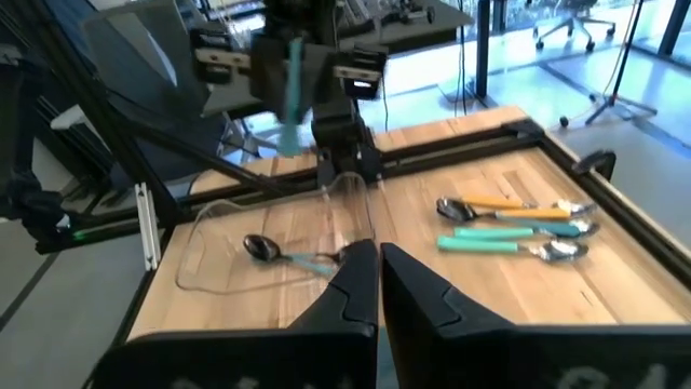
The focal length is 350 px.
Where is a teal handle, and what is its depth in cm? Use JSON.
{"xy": [449, 243], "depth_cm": 51.4}
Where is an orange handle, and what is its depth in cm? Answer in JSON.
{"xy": [541, 212], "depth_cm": 52.6}
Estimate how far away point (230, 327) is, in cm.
47.9
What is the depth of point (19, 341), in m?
1.59
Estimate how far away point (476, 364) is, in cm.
4.6
